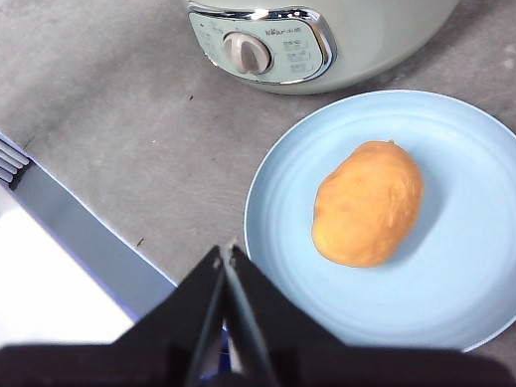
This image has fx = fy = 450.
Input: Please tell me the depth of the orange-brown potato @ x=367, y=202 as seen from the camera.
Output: The orange-brown potato @ x=367, y=202 sits about 28.2 centimetres away.
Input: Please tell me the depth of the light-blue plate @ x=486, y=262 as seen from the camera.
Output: The light-blue plate @ x=486, y=262 sits about 29.2 centimetres away.
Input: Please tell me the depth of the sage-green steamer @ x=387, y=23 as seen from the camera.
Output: The sage-green steamer @ x=387, y=23 sits about 32.2 centimetres away.
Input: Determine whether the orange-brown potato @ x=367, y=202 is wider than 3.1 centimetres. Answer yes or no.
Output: Yes
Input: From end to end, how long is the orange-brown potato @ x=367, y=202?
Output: 8.9 centimetres, roughly.
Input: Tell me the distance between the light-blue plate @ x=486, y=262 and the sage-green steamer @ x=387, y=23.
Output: About 17.6 centimetres apart.
